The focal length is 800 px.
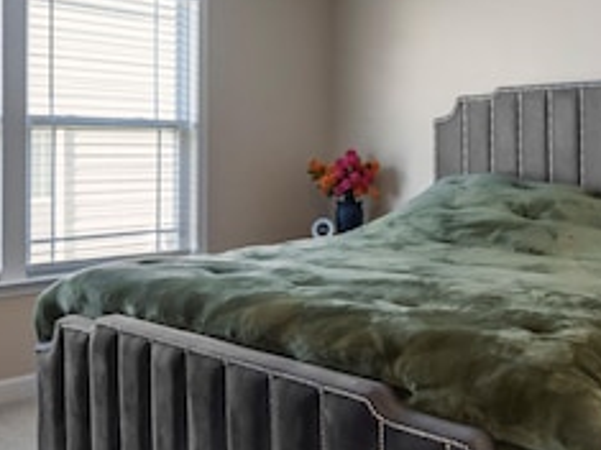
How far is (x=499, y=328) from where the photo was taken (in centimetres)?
178

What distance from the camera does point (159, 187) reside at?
14.4 ft

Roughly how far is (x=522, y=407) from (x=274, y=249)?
5.71 feet

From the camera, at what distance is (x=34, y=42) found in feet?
12.7

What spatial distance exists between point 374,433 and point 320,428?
0.16 metres

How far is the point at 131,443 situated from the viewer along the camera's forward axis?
8.03 feet

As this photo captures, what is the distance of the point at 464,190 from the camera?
3.62m

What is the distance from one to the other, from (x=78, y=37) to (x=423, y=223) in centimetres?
192

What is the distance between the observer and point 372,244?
3.21 meters

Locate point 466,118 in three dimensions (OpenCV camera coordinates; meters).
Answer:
(0.87, -0.55, 4.05)

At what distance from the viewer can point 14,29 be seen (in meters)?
3.77

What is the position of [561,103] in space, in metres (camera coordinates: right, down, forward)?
(1.23, -0.57, 3.59)

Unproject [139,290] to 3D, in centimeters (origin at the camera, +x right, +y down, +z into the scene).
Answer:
(-47, 19, 256)

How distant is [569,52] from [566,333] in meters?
2.33

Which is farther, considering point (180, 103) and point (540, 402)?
point (180, 103)

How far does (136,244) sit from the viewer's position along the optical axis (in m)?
4.32

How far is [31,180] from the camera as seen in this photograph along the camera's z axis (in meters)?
3.93

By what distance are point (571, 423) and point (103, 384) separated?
1.51 m

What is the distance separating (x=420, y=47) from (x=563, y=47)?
0.96 m
